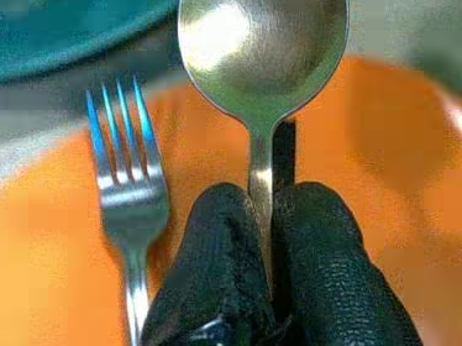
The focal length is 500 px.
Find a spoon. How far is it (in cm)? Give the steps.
Position in the image: (261, 10)
Endpoints: (178, 33), (322, 88)
Size in pixels = sqrt((322 - 178)**2 + (88 - 33)**2) = 154 px
True size ~ 3.9 cm
Distance from the camera = focal length * true size / size in pixels = 500 * 3.9 / 154 = 12.7 cm
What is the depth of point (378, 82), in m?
0.195
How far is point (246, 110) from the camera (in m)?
0.119
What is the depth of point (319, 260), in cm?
7.0
